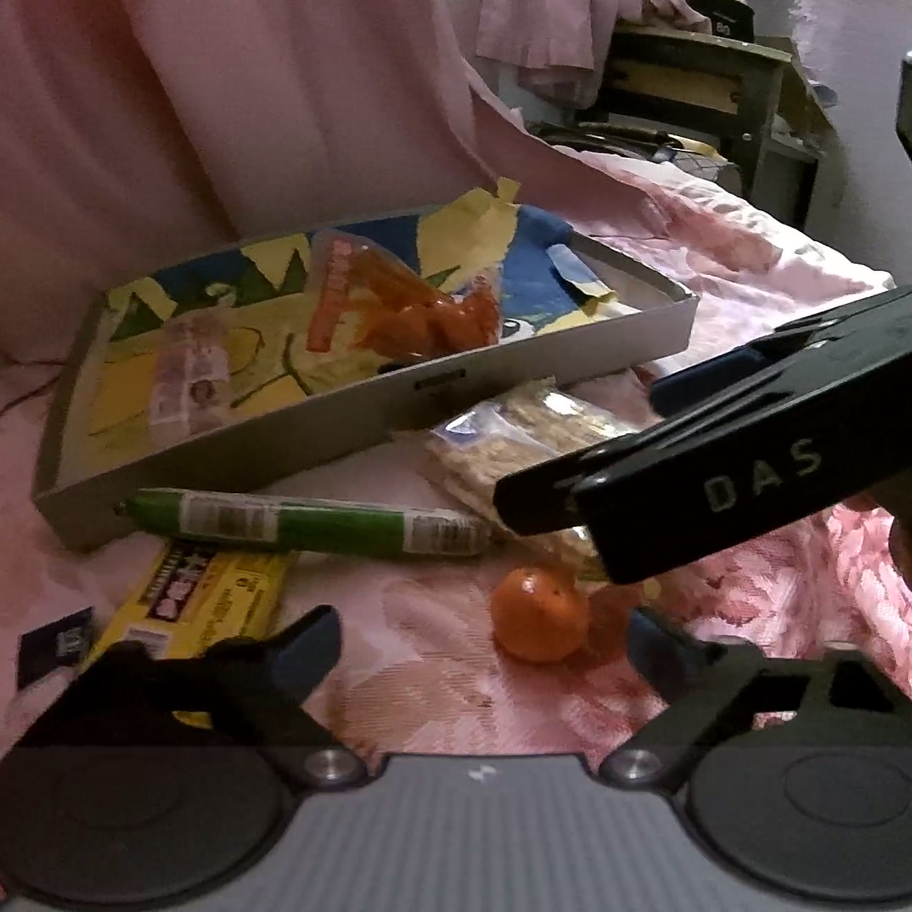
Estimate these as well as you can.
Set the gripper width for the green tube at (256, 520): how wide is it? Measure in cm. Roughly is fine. 2 centimetres
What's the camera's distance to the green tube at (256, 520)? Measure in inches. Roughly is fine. 7 inches
